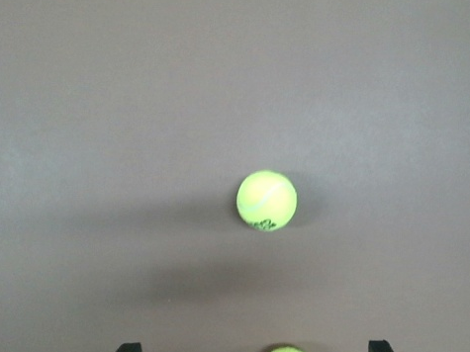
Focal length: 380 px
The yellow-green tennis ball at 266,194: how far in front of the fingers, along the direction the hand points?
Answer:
It's 25.7cm.
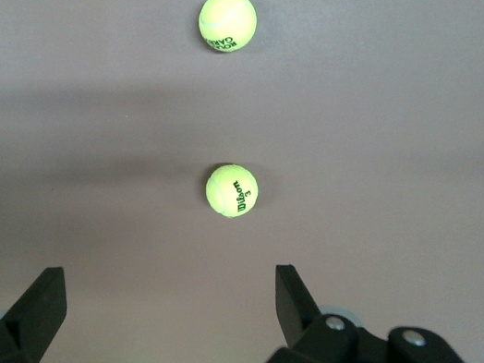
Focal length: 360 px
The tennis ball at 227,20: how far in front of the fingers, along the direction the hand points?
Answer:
It's 25.7cm.
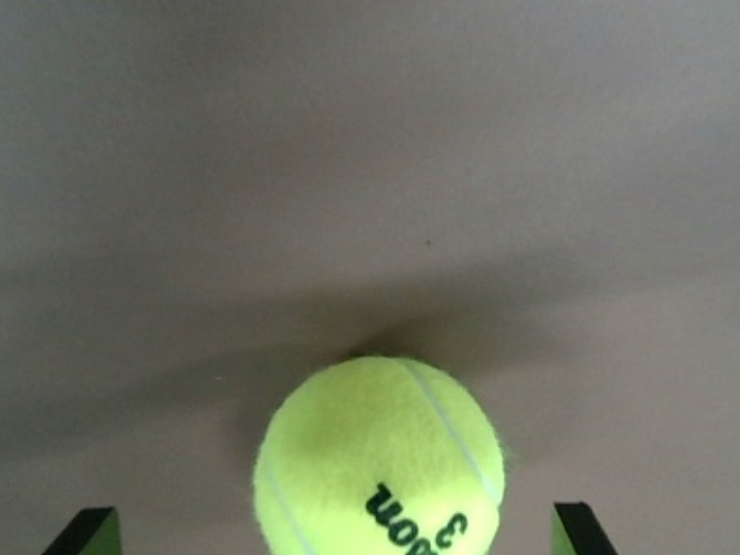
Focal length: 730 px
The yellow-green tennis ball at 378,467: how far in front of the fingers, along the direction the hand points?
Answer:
It's 1.5cm.
